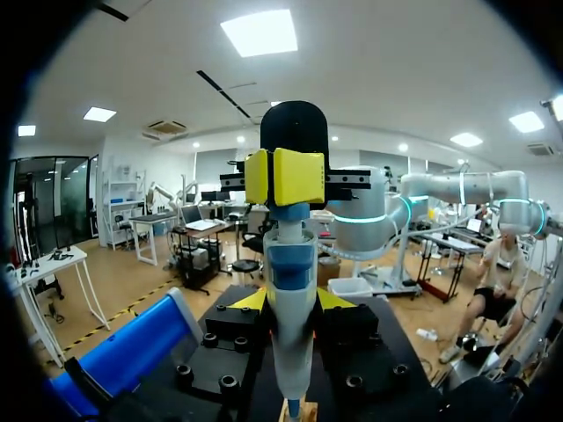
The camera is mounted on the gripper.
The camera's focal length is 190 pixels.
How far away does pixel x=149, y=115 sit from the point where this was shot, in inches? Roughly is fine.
about 88 inches

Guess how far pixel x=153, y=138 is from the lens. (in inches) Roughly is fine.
about 127 inches

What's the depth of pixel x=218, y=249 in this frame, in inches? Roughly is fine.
about 101 inches

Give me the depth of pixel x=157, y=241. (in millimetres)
about 3573 millimetres

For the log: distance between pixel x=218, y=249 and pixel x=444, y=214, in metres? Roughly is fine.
about 4.64 metres

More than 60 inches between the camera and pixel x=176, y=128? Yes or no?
yes

